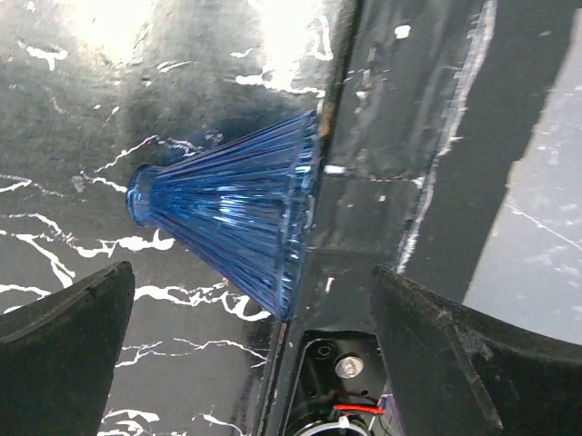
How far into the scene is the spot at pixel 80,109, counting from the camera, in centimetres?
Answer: About 18.1 cm.
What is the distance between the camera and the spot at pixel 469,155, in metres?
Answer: About 0.237 m.
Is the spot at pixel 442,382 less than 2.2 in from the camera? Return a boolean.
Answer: False
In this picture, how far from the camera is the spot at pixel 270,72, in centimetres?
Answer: About 19.4 cm.
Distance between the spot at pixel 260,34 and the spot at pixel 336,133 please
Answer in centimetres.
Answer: About 6.4 cm.
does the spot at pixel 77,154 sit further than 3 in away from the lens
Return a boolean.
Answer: True
